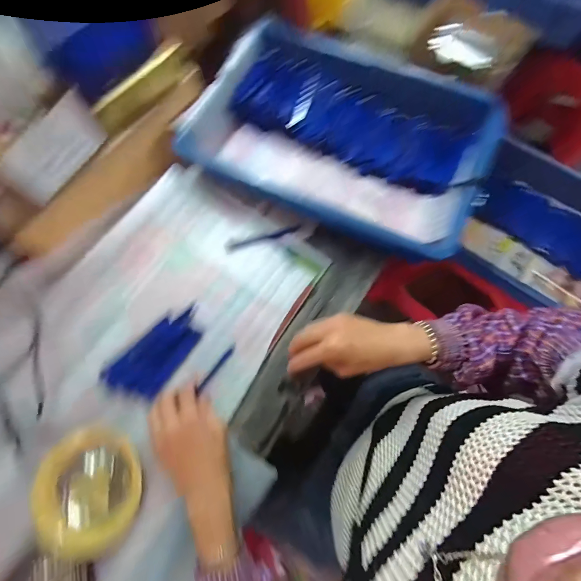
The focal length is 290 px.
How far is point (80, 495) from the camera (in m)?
0.356
